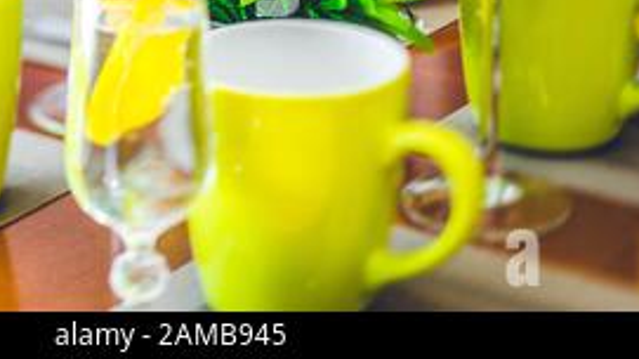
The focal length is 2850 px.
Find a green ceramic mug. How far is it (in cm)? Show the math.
Pixel: (314, 168)
Opposite edges: (312, 308), (317, 22)
Size in the image = √((317 - 312)² + (308 - 22)²) = 286 px
Physical size ≈ 10.0 cm
Depth = focal length × physical size / size in the image = 2850 × 10.0 / 286 = 99.7 cm
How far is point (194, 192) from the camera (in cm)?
98.7
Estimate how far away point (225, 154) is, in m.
0.996
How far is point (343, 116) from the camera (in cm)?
98.2
